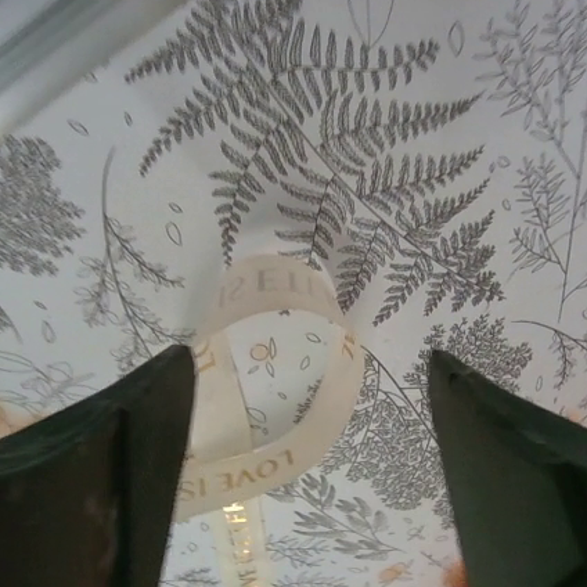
[request] How far is the ribbon @ <270, 285> from the end effector fingertips? (Unit: cm)
[reply] 4
